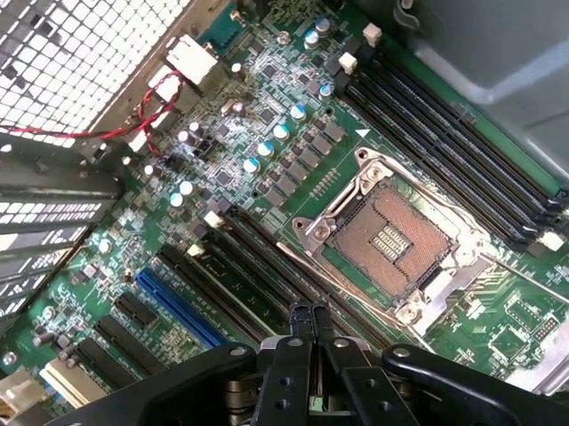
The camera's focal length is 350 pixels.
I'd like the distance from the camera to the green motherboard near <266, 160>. around 211 mm
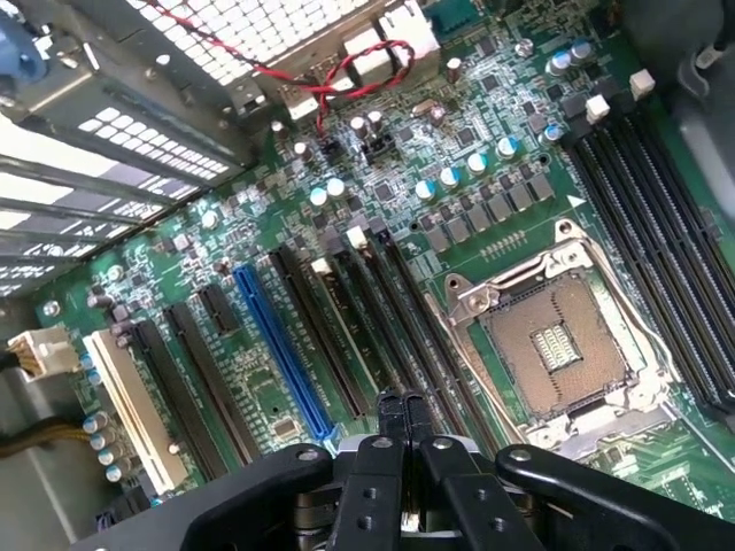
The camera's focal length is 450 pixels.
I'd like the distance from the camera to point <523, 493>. around 97 mm
